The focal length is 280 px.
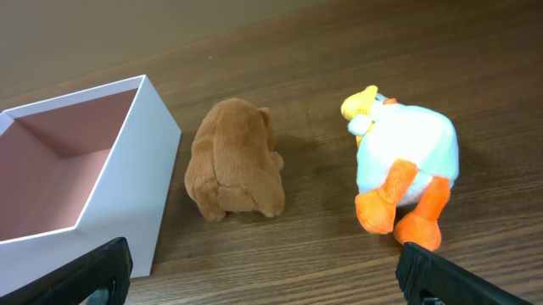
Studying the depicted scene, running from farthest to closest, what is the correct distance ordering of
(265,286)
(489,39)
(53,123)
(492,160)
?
(489,39) > (53,123) > (492,160) > (265,286)

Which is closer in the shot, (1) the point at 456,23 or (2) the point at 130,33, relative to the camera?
(1) the point at 456,23

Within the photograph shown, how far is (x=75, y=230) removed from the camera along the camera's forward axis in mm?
175

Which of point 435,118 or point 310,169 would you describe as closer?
point 435,118

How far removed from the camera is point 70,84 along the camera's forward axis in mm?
571

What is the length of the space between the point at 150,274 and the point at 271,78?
29.9 centimetres

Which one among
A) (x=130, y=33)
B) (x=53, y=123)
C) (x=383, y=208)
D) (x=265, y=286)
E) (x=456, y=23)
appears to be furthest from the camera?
(x=130, y=33)

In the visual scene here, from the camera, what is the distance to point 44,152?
0.353 metres

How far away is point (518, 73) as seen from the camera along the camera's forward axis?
30.9 centimetres

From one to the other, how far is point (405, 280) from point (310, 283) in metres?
0.133

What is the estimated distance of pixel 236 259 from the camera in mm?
235

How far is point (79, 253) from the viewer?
19.2 centimetres

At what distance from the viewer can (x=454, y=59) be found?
350 millimetres

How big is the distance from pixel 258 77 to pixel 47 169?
31.2cm

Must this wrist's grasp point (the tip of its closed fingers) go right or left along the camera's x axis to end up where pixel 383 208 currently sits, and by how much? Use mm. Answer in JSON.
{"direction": "right", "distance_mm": 78}

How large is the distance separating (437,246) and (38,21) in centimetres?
70.5

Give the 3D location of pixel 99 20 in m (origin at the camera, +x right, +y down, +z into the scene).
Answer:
(-0.324, -0.251, 0.522)

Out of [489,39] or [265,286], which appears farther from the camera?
[489,39]

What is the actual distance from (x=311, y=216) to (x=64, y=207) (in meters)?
0.289

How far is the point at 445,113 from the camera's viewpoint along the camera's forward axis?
11.51 inches

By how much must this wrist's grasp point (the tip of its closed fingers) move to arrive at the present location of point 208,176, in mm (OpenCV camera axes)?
(-48, -15, 123)

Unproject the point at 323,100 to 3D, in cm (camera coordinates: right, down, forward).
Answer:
(7.0, -6.5, 35.1)

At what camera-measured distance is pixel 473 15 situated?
40.8 centimetres

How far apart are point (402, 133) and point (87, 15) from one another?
593mm

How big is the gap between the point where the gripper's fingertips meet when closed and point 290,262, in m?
0.142

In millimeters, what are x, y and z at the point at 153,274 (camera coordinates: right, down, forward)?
(-102, 109, 243)

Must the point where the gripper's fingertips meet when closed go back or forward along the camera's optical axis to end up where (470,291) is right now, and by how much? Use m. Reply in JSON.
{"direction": "back", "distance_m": 0.032}
